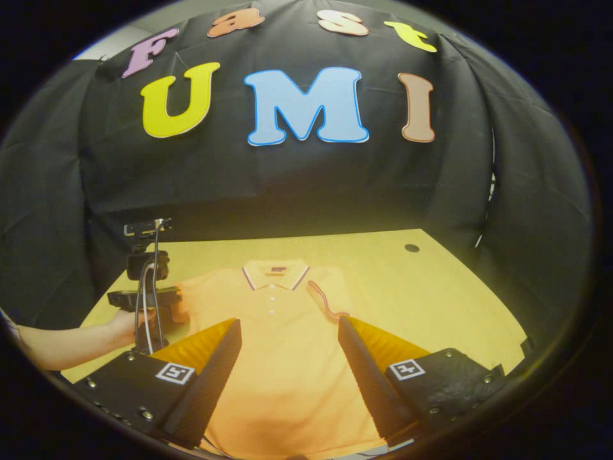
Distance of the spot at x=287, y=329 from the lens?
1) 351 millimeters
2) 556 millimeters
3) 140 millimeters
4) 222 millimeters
1
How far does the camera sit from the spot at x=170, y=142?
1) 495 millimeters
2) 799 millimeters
1
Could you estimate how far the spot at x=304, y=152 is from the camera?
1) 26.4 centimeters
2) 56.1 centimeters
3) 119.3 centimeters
2
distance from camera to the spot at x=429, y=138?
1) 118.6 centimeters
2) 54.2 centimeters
2
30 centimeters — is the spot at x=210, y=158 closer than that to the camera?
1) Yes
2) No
2
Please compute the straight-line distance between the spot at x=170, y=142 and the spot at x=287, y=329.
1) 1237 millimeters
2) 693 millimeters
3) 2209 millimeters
2
